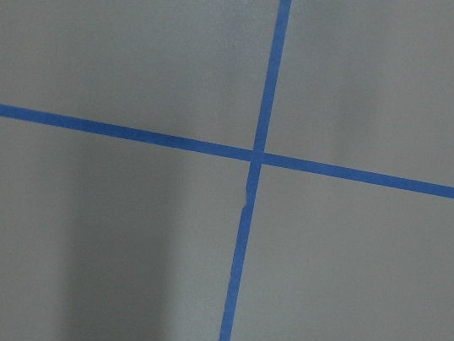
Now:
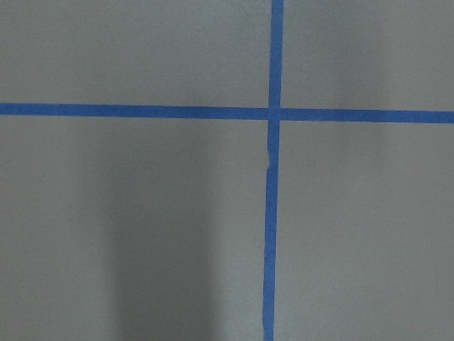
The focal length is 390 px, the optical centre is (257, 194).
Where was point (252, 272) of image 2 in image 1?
[214, 304]
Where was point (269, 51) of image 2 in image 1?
[261, 97]
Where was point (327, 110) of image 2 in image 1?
[307, 161]
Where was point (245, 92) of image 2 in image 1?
[233, 132]
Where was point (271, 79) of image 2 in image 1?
[259, 124]
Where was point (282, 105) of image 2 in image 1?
[266, 150]
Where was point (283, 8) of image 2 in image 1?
[280, 60]
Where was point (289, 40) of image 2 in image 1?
[281, 90]
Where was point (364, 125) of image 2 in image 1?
[338, 180]
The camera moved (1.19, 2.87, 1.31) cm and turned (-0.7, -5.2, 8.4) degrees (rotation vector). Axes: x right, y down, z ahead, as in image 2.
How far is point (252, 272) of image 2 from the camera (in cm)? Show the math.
In image 1: (214, 304)
Lens distortion: small
Corrected for the turn = (214, 304) rotated by (0.7, 5.2, -8.4) degrees = (266, 301)
Shift in y = 301 - 272 = 29 px
Pixels from centre = 301 - 194 = 107 px
Depth = (focal length * move down - pixels from centre * move ahead) / shift = (390 * 2.87 - 107 * 1.31) / 29 = (1119.3 - 140.17) / 29 = 979.13 / 29 = 33.8 cm
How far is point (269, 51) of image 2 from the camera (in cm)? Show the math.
In image 1: (261, 97)
Lens distortion: small
Corrected for the turn = (261, 97) rotated by (0.7, 5.2, -8.4) degrees = (282, 89)
Shift in y = 89 - 51 = 38 px
Pixels from centre = 89 - 194 = -105 px
Depth = (focal length * move down - pixels from centre * move ahead) / shift = (390 * 2.87 - (-105) * 1.31) / 38 = (1119.3 - (-137.55)) / 38 = 1256.85 / 38 = 33.1 cm
